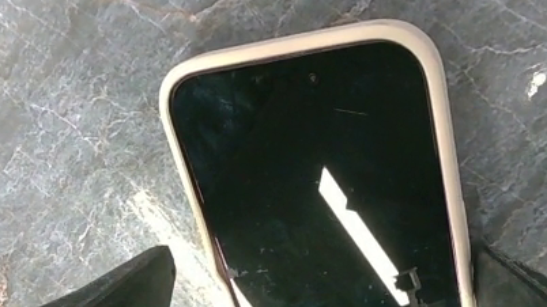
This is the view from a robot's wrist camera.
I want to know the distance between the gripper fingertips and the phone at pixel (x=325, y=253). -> 0.2 centimetres
